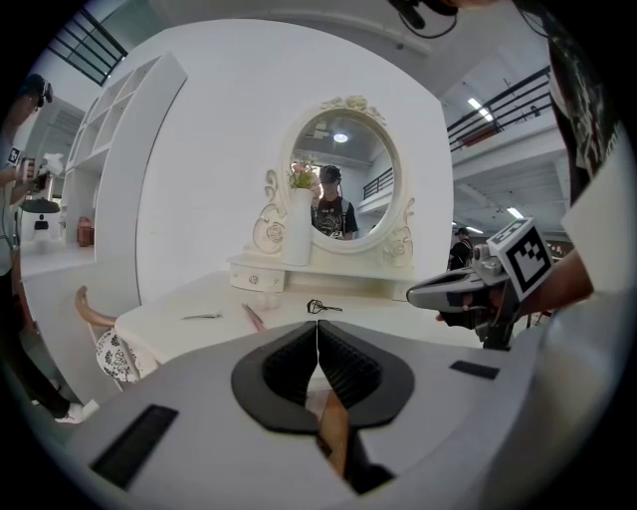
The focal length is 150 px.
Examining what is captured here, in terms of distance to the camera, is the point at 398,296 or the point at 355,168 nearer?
the point at 398,296

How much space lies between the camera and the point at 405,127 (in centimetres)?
54.3

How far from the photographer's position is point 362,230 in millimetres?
596

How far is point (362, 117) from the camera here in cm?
51.9

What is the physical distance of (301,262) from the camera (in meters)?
0.455

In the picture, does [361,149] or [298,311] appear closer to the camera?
[298,311]

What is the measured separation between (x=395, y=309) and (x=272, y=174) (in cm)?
62.3

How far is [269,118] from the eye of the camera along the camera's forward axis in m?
0.495

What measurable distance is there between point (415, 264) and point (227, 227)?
0.820 metres

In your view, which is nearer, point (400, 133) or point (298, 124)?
point (298, 124)

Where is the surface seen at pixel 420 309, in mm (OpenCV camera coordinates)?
(343, 193, 423)

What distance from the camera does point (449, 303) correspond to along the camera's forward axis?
0.459ft

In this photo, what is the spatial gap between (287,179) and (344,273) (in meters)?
0.376

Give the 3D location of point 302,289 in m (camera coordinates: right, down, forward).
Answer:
(-0.053, 0.131, 0.507)

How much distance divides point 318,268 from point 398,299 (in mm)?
314

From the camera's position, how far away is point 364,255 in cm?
57.7

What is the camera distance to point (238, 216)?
52.9cm
